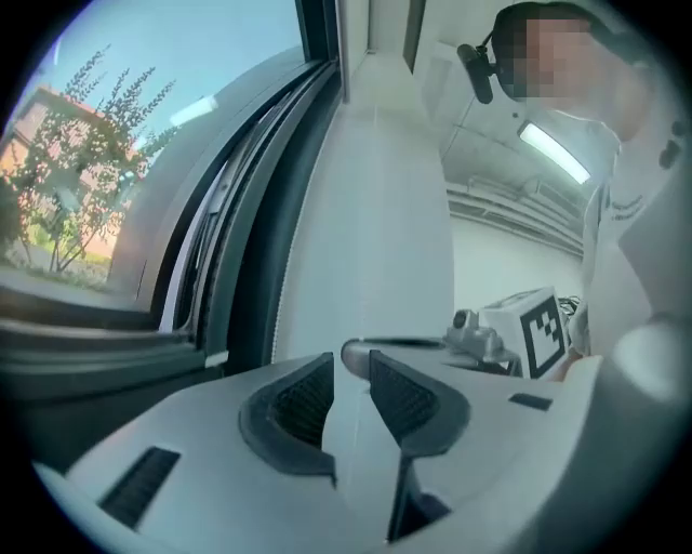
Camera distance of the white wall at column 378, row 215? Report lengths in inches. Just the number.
8.8
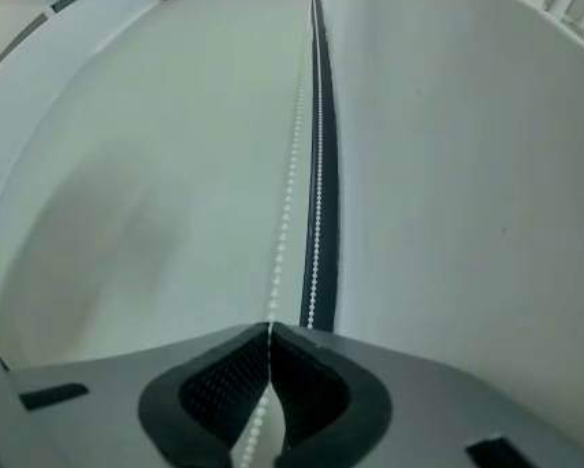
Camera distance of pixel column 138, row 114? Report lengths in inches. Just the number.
10.5
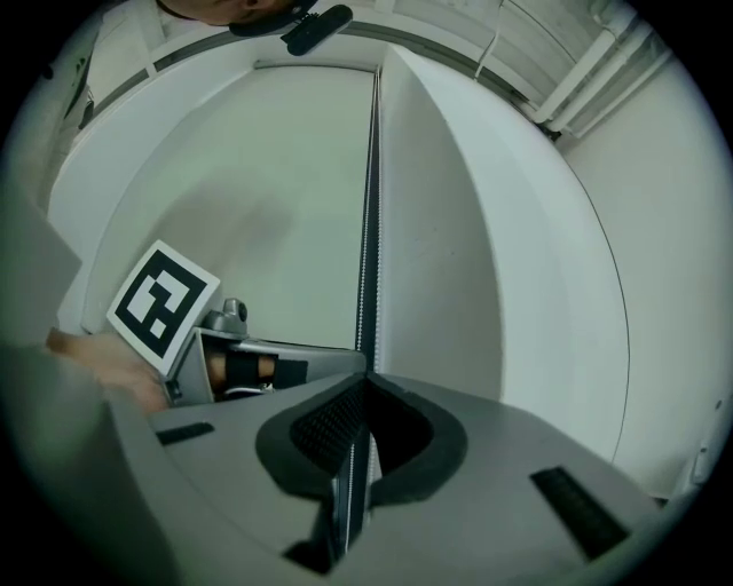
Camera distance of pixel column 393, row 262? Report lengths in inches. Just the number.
9.2
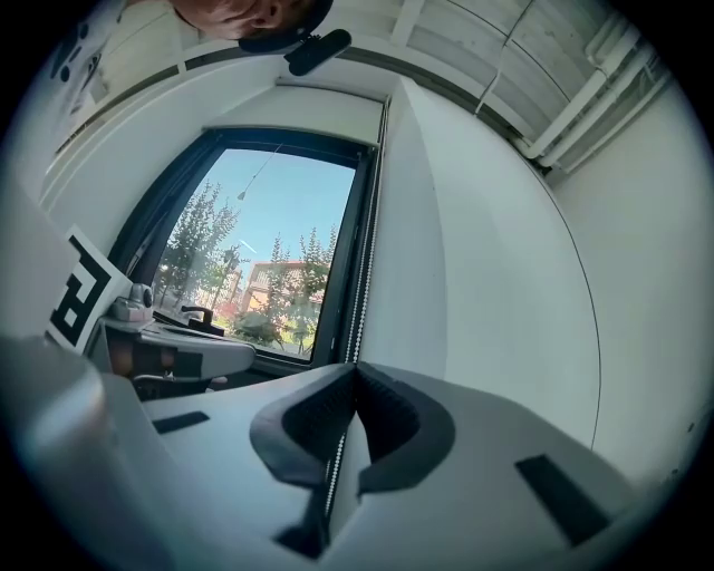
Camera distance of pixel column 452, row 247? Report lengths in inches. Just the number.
4.8
